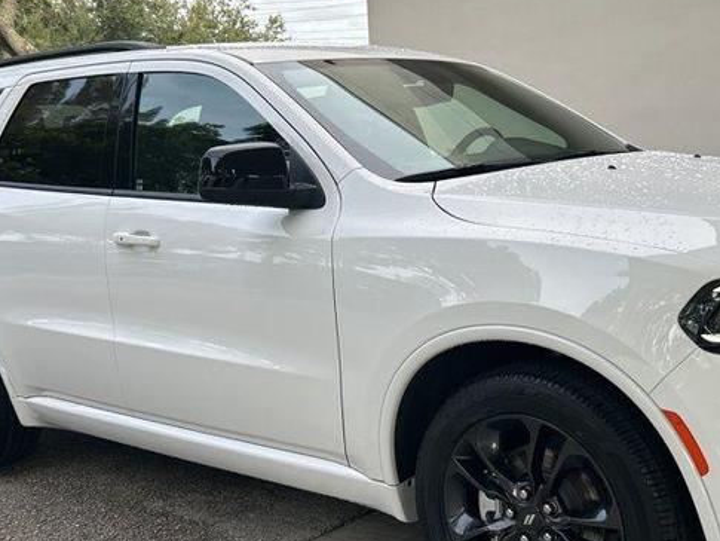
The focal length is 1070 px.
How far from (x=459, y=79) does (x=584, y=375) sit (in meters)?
1.78

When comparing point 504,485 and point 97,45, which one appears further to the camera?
point 97,45

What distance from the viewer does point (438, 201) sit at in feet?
10.2

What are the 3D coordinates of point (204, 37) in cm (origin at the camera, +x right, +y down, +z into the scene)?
(-818, -1227, 5789)

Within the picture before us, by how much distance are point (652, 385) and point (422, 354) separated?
0.73 metres

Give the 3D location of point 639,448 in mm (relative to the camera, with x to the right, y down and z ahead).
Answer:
(698, 444, 2625)

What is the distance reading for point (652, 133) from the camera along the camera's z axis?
10.2m

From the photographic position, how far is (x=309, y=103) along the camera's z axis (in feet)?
11.8

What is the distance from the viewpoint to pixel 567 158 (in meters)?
3.79

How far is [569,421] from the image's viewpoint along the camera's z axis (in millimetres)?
2726

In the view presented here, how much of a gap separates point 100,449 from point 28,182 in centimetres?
147

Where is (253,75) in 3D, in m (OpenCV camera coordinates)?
(-0.36, -0.67, 3.74)

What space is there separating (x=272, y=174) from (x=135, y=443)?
4.61 feet

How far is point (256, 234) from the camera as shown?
3512mm

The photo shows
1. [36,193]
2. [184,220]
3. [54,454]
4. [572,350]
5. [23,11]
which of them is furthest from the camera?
[23,11]

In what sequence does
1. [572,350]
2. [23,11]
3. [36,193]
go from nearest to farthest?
1. [572,350]
2. [36,193]
3. [23,11]

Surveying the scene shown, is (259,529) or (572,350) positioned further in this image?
(259,529)

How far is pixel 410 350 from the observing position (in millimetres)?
3072

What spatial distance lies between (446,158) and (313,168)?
1.40 ft

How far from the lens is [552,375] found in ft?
9.18

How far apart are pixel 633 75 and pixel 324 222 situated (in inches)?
300

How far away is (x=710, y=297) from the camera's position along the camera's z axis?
8.22 feet

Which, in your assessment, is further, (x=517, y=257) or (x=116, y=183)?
(x=116, y=183)
